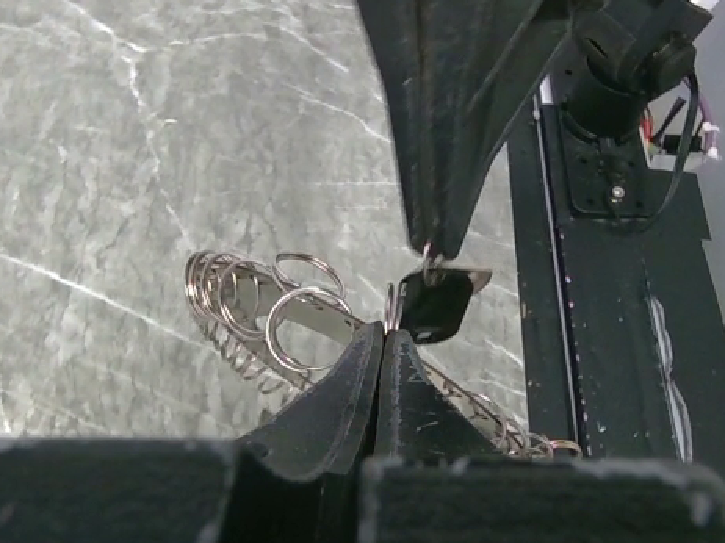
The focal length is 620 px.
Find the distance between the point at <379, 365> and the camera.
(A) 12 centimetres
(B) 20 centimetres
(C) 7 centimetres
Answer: A
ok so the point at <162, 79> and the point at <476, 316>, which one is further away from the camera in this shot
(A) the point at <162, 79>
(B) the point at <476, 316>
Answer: A
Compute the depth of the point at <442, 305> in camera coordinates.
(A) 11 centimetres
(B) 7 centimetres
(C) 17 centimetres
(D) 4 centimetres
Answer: C
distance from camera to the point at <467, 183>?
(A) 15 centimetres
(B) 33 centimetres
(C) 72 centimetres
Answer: A
